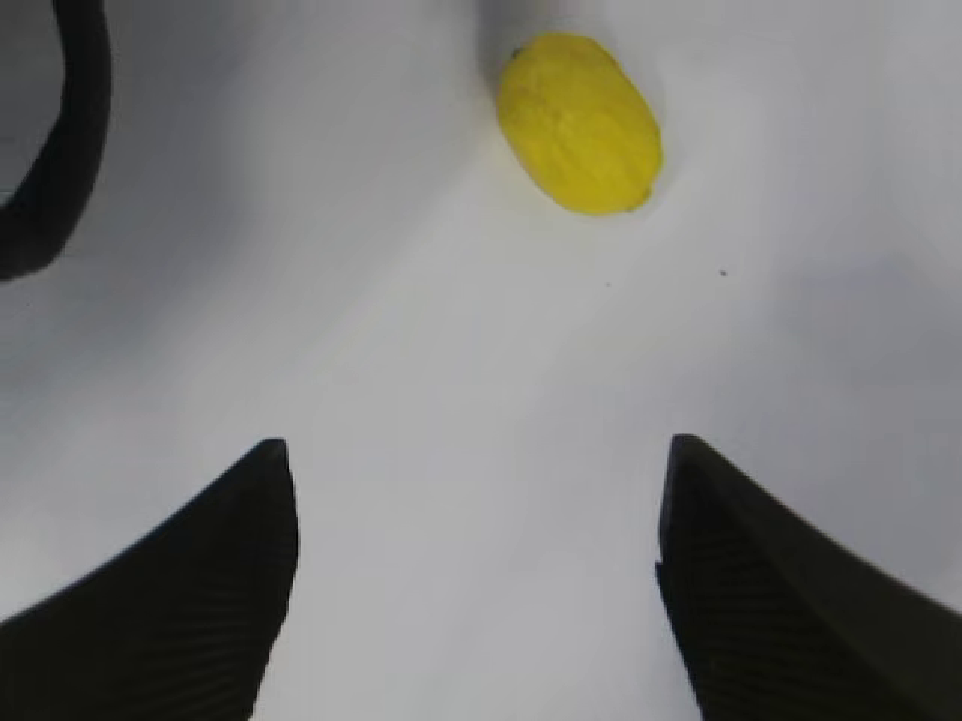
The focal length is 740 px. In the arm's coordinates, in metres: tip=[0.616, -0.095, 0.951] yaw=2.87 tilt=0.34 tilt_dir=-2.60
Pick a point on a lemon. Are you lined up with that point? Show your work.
Lemon: at (580, 123)
Where the gripper would land: (367, 325)
Offset right in the image: about 0.066 m
Offset up in the image: about 0.070 m
Image right, in the arm's axes = (cos(yaw), sin(yaw)) = (cos(2.87), sin(2.87)) = (-0.963, 0.268)
Image up, in the arm's axes = (-sin(yaw), cos(yaw)) = (-0.268, -0.963)
Move = offset right * image right + offset up * image up = 0.066 * (-0.963, 0.268) + 0.070 * (-0.268, -0.963) = (-0.082, -0.050) m
Goal = tip + move = (0.616, -0.095) + (-0.082, -0.050) = (0.534, -0.145) m
Distance to move = sqrt((-0.082)^2 + (-0.050)^2) = 0.096 m
Lined up (within 0.02 m)? 0.096 >= 0.02, so no
